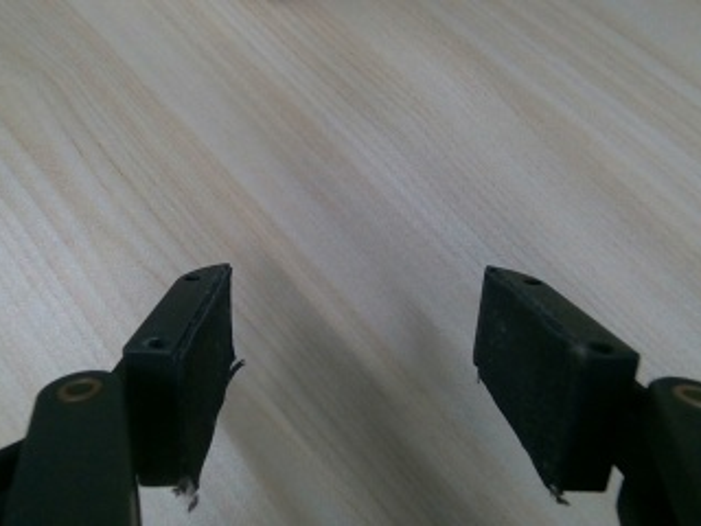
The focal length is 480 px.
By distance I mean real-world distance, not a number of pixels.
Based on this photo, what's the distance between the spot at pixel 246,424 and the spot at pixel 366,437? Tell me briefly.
Somewhere around 3.1 cm.
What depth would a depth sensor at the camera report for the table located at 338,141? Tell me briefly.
Roughly 13.8 cm from the viewpoint.
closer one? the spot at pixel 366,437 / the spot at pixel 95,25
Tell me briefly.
I'd say the spot at pixel 366,437.
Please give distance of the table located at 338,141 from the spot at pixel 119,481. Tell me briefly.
The distance is about 10.9 cm.
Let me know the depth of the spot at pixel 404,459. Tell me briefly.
12.0 cm, roughly.
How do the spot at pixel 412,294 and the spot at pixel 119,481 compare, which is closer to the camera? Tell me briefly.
Should be the spot at pixel 119,481.
